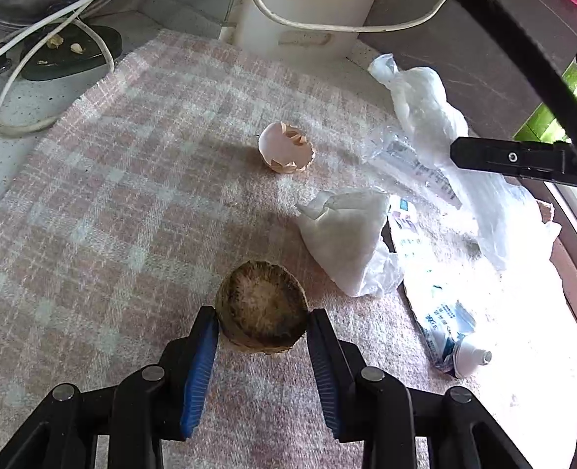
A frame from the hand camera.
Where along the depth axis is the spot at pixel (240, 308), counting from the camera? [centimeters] It's roughly 11.2 cm from the lens.
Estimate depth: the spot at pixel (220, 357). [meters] I'd estimate 0.141 m.
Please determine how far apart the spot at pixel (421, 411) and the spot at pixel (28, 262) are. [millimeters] Just about 190 mm.
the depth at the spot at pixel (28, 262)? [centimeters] Looks like 12.2 cm.
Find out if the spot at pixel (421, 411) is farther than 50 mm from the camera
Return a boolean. true
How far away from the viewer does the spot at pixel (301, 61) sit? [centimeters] 39.3 cm, roughly.
